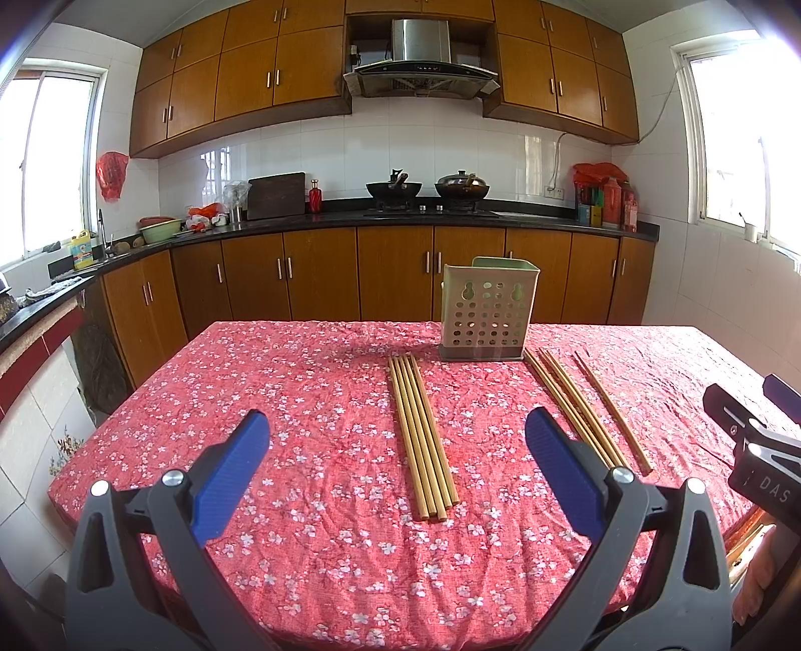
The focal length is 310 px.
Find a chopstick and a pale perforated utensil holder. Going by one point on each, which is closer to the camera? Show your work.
Chopstick: pixel (630, 437), depth ≈ 27.0 cm
Pale perforated utensil holder: pixel (488, 299), depth ≈ 41.2 cm
Depths: 27.0 < 41.2
Answer: chopstick
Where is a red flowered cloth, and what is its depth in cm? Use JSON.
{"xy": [324, 552], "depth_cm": 18.3}
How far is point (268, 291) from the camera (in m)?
1.569
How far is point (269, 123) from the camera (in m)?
1.631
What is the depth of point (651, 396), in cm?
33.3
